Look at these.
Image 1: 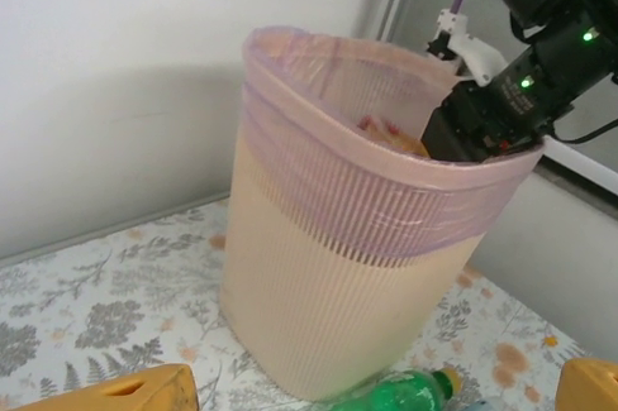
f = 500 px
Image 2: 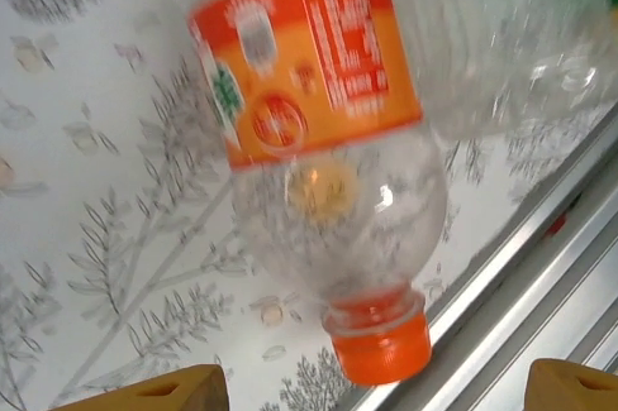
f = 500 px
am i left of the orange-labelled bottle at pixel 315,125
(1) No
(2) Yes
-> 1
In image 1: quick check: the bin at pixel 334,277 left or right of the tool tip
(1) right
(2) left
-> 2
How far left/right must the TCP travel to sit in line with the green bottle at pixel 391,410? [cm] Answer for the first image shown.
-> right: 1.8 centimetres
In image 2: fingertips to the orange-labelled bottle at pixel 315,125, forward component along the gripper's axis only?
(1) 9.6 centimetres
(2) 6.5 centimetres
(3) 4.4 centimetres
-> 3
